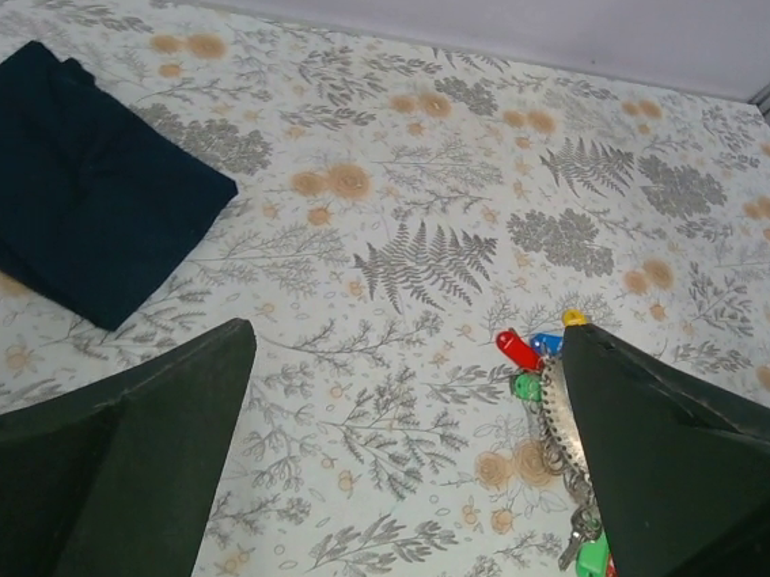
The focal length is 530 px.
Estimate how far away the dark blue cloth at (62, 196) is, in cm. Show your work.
True size ≈ 15.9 cm
Edge pixels: (4, 272), (129, 110)
Size in the image = sqrt((129 - 4)^2 + (272 - 110)^2) = 205 px
Depth = focal length * true size / size in the image = 530 * 15.9 / 205 = 41.1 cm
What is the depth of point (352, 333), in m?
0.45
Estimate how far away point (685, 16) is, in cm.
74.3
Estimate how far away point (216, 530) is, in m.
0.35
